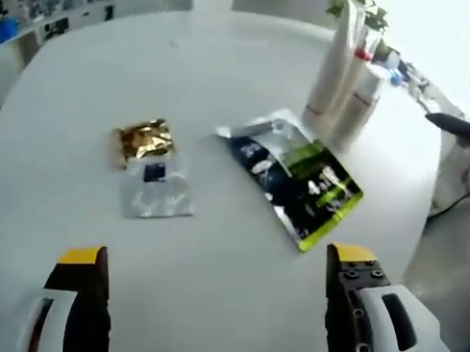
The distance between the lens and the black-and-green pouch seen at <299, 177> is 20 centimetres.
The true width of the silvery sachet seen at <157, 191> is 6 centimetres.
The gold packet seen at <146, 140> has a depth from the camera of 22 centimetres.
